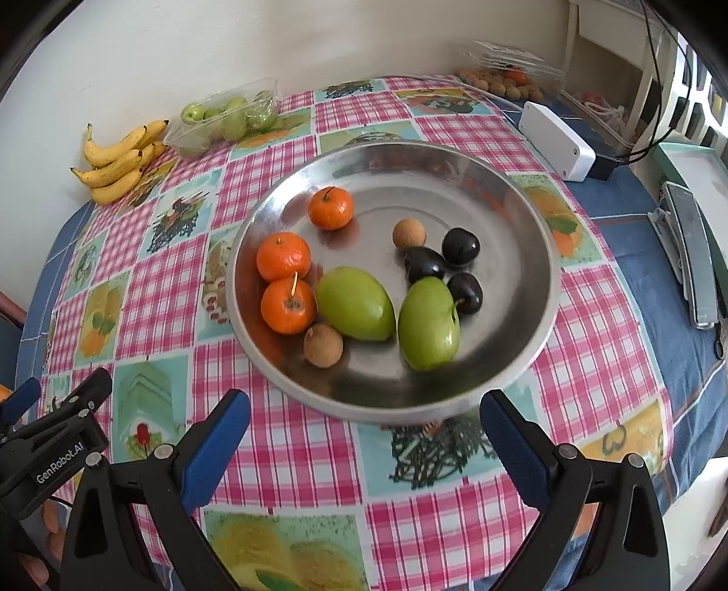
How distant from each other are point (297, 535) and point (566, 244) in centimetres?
30.4

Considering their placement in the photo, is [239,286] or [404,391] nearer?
[404,391]

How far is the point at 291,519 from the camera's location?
131 mm

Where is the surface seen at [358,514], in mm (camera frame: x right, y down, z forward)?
(-3, 129, 130)

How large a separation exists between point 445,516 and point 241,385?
0.529ft

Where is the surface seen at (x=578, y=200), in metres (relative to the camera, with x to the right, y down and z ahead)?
(0.226, -0.104, 0.223)

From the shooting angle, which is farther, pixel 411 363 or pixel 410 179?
pixel 410 179

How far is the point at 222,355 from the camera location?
0.19 meters

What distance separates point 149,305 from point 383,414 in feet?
0.84

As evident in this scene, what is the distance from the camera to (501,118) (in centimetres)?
30.0

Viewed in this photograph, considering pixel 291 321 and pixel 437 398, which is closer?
pixel 437 398

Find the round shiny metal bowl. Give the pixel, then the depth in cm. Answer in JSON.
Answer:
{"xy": [526, 236], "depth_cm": 18.4}

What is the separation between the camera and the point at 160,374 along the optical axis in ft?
0.63

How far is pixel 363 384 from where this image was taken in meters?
0.17

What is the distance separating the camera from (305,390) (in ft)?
0.47

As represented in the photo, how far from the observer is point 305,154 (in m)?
0.29

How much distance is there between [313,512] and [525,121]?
17.82 inches

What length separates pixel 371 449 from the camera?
151 mm
